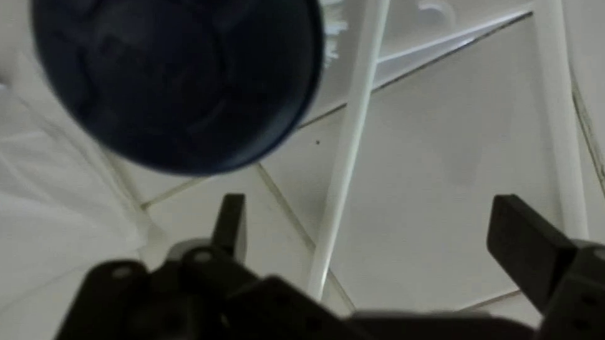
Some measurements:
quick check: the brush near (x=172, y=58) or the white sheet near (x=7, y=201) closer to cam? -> brush
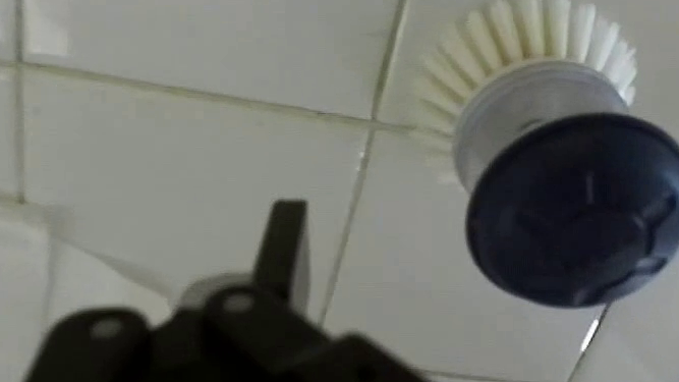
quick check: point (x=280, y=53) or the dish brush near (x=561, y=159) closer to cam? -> dish brush near (x=561, y=159)
